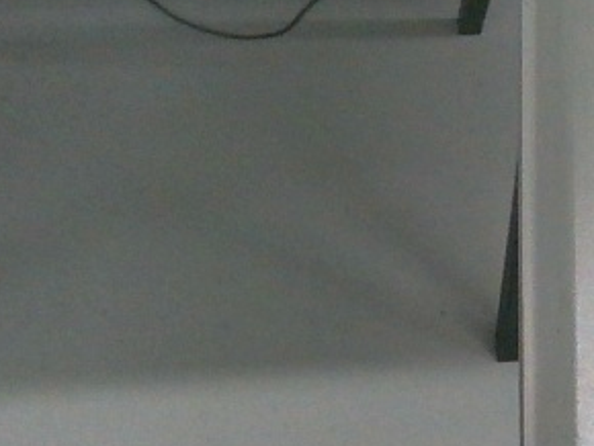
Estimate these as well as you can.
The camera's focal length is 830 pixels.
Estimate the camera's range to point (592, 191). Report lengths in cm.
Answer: 11.9
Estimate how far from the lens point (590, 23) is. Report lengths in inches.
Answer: 5.1
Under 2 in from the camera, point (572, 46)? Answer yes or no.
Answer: No.
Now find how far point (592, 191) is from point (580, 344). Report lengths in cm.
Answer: 2.5
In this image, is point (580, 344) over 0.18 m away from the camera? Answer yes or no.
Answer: No.
